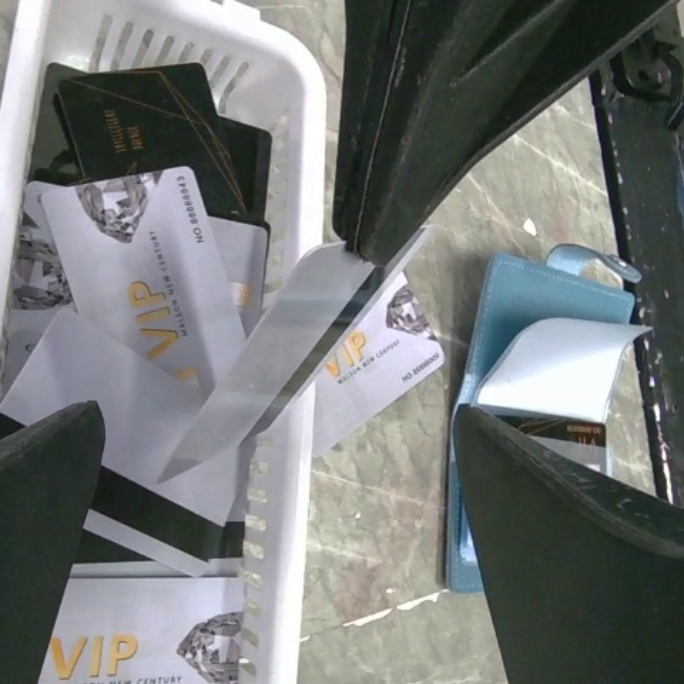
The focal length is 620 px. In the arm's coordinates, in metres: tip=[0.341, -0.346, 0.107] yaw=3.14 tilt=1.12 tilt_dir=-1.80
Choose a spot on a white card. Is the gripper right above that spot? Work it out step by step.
White card: pixel (388, 355)
Going straight down, the gripper lands at: (275, 418)
Offset right in the image ≈ 0.095 m
Offset up in the image ≈ 0.037 m
Image right, in the arm's axes = (cos(yaw), sin(yaw)) = (cos(3.14), sin(3.14)) = (-1.000, 0.002)
Image up, in the arm's axes = (-sin(yaw), cos(yaw)) = (-0.002, -1.000)
Move = offset right × image right + offset up × image up = 0.095 × (-1.000, 0.002) + 0.037 × (-0.002, -1.000) = (-0.095, -0.037) m
Goal = tip + move = (0.341, -0.346) + (-0.095, -0.037) = (0.246, -0.383) m
Distance to move = √((-0.095)² + (-0.037)²) = 0.102 m
Lined up (within 0.02 m)? 0.102 ≥ 0.02, so no
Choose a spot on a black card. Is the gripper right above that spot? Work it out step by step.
Black card: pixel (140, 113)
Going straight down, the gripper lands at: (275, 418)
Offset right in the image ≈ -0.026 m
Offset up in the image ≈ 0.110 m
Image right, in the arm's axes = (cos(yaw), sin(yaw)) = (cos(3.14), sin(3.14)) = (-1.000, 0.002)
Image up, in the arm's axes = (-sin(yaw), cos(yaw)) = (-0.002, -1.000)
Move = offset right × image right + offset up × image up = -0.026 × (-1.000, 0.002) + 0.110 × (-0.002, -1.000) = (0.026, -0.110) m
Goal = tip + move = (0.341, -0.346) + (0.026, -0.110) = (0.367, -0.456) m
Distance to move = √(0.026² + (-0.110)²) = 0.113 m
Lined up (within 0.02 m)? 0.113 ≥ 0.02, so no
